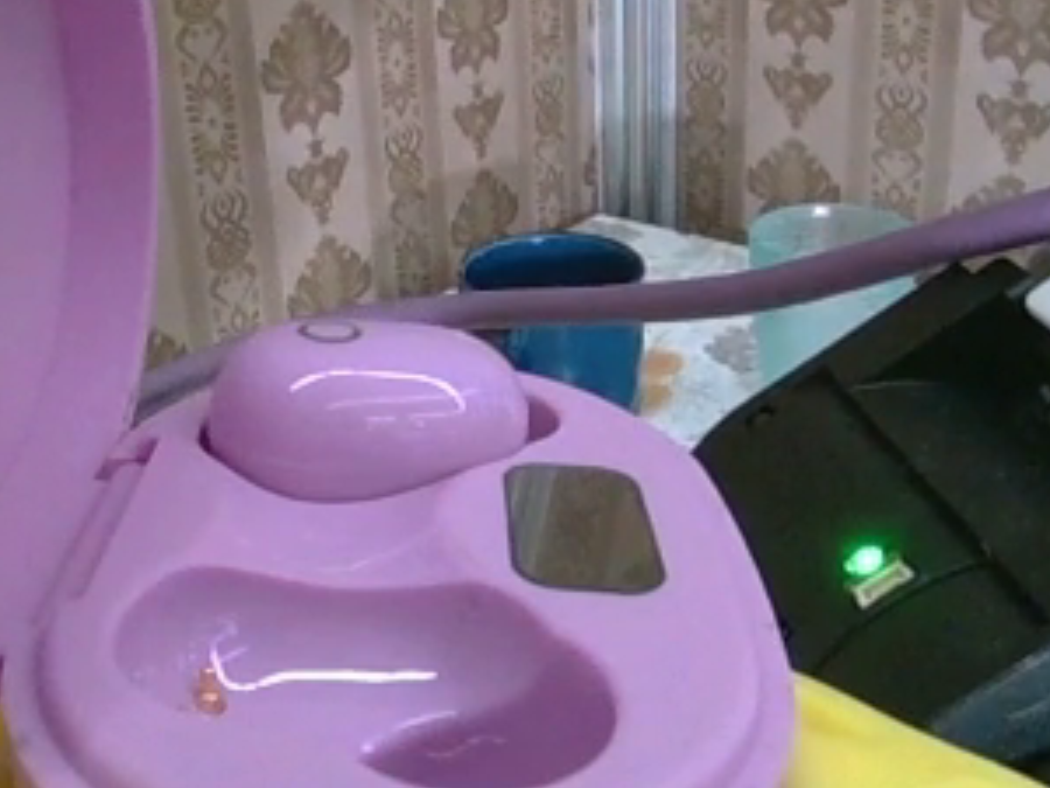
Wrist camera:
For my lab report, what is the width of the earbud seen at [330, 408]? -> Approx. 1.1 cm
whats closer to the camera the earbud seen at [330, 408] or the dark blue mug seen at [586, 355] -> The earbud
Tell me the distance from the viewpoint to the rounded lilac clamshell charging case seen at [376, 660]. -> Approx. 7.1 cm
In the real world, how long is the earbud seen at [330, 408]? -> Approx. 2.1 cm
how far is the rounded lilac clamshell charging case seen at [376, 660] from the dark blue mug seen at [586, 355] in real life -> Approx. 56.4 cm
